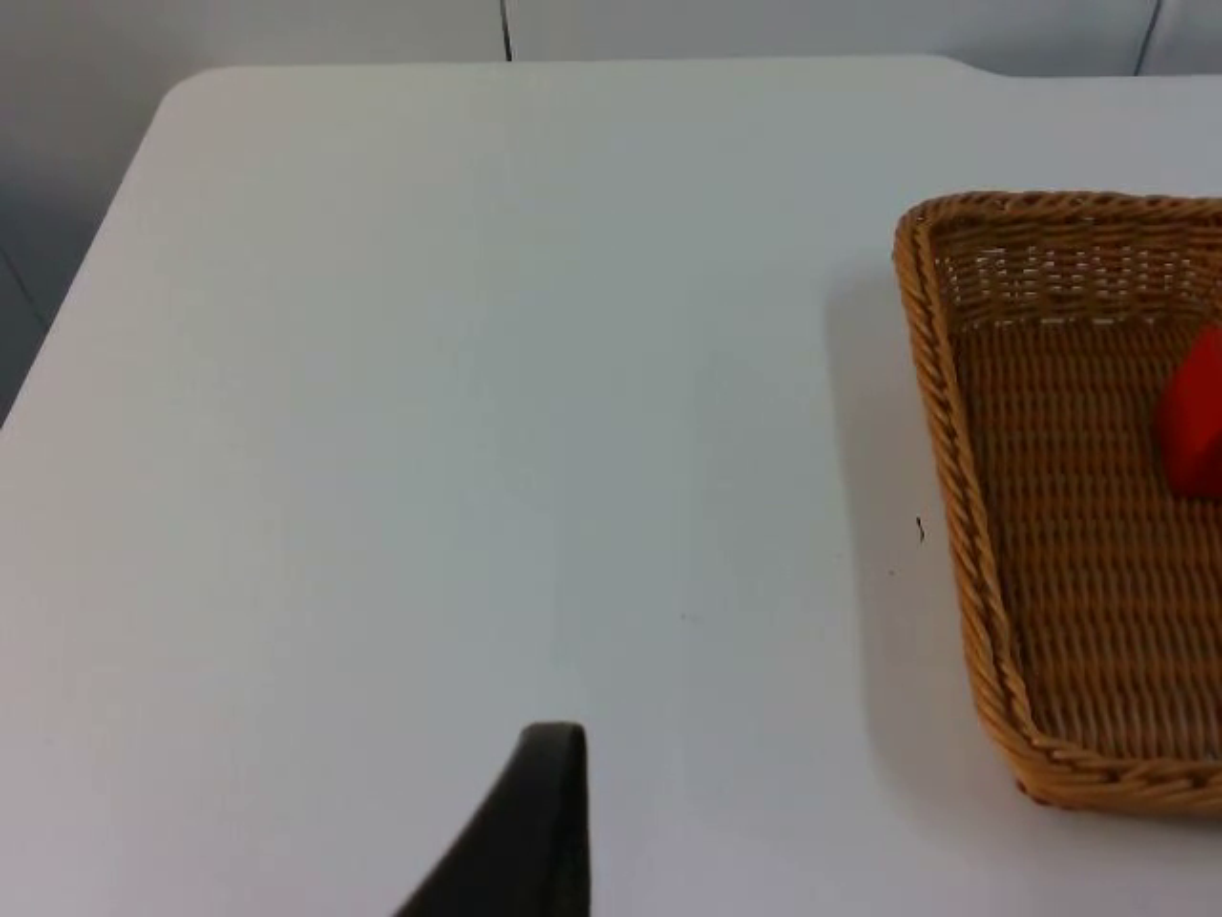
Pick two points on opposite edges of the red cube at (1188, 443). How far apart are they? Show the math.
True size ~ 5.8 cm
Edges: (1188, 354), (1188, 495)
Size in the image = 495 - 354 = 141 px
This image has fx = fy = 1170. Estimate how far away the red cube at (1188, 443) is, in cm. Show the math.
Depth = focal length * true size / size in the image = 1170 * 5.8 / 141 = 48.1 cm
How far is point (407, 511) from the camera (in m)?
0.51
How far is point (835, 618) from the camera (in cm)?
46.5
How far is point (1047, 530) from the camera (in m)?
0.48
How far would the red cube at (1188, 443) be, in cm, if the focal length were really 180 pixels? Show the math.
Depth = focal length * true size / size in the image = 180 * 5.8 / 141 = 7.4 cm
